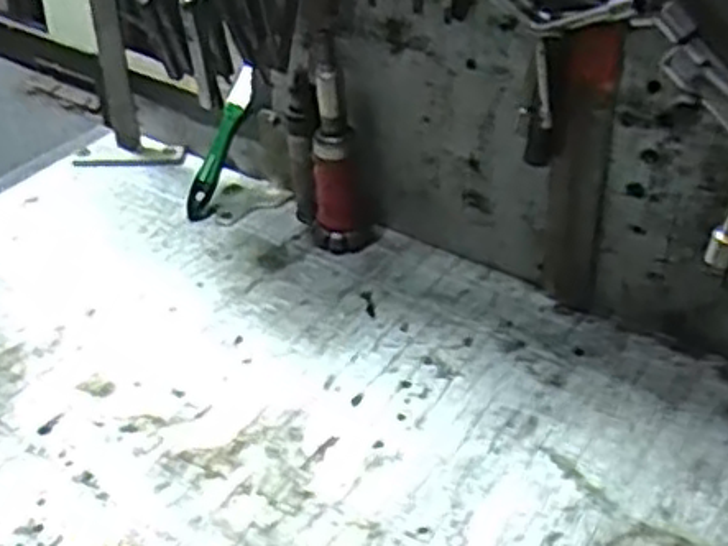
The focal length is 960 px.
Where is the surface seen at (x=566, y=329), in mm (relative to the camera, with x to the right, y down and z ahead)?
(151, 42, 724)

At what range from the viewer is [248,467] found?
2.036 feet

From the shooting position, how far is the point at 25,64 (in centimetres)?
116.6

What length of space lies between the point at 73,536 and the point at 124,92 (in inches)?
18.61

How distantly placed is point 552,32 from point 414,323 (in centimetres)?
24.3

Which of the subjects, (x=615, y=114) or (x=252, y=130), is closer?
(x=615, y=114)

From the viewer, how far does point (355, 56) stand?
0.741 meters

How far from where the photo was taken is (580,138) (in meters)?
0.662

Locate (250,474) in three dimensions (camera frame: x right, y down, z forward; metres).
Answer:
(-0.072, 0.129, 0.614)

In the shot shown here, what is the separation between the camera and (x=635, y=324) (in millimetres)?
721

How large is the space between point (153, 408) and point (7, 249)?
0.841ft

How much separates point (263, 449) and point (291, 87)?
306 millimetres

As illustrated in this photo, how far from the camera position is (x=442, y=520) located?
58.3 centimetres

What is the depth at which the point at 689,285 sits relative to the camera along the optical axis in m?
0.679

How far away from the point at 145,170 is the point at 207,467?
0.382m

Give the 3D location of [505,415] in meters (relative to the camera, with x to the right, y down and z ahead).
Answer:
(0.095, 0.096, 0.651)

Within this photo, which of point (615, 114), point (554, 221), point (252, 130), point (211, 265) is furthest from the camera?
point (252, 130)

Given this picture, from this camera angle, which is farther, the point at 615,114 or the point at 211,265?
the point at 211,265

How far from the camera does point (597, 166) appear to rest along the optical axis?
66.9 centimetres

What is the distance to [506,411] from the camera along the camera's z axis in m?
0.653

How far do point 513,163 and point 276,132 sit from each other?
0.747 ft

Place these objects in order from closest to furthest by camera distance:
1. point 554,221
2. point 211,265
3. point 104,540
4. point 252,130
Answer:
point 104,540
point 554,221
point 211,265
point 252,130

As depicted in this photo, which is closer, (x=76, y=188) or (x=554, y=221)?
(x=554, y=221)
